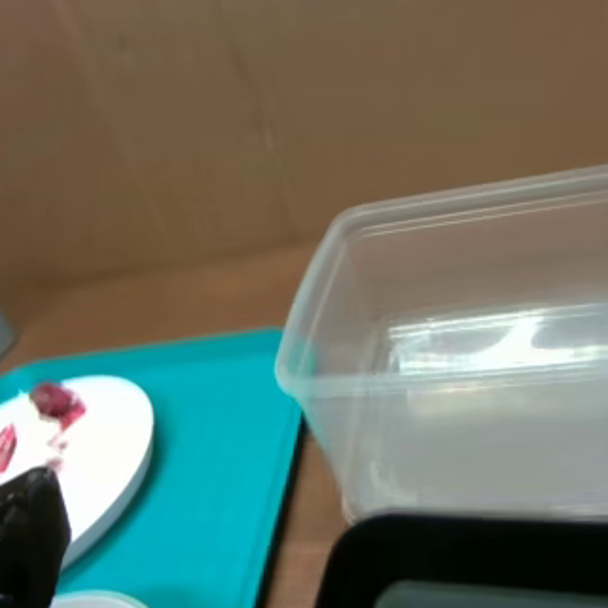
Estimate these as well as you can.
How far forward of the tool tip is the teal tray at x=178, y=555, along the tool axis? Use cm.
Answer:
16.9cm.
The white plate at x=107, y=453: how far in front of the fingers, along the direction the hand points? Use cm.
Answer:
25.0cm.
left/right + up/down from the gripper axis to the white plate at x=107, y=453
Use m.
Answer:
0.168m to the left, 0.205m down.
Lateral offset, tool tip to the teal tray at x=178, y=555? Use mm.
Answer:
98mm to the left.
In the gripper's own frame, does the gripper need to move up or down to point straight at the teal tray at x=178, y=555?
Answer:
Down.
